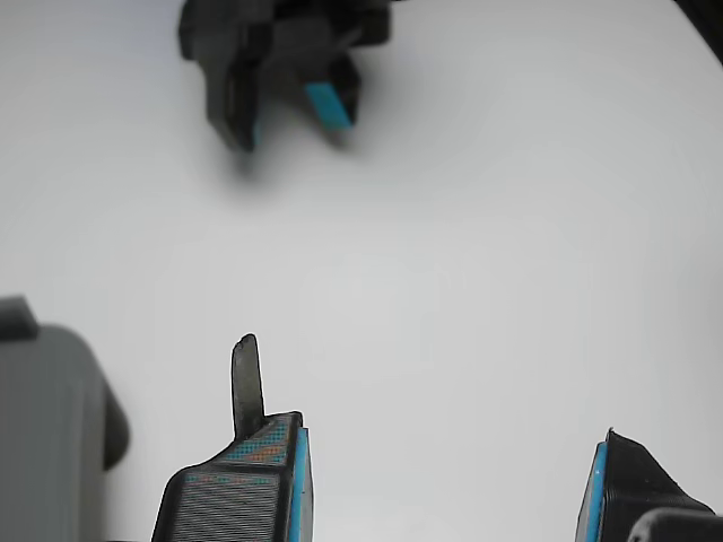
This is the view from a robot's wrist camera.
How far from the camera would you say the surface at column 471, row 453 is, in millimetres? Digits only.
335
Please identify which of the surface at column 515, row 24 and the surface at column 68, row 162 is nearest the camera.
surface at column 68, row 162
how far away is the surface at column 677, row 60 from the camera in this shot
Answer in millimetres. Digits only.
518
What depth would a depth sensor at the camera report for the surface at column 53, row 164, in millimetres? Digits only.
444
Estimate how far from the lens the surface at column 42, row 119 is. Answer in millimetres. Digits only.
472
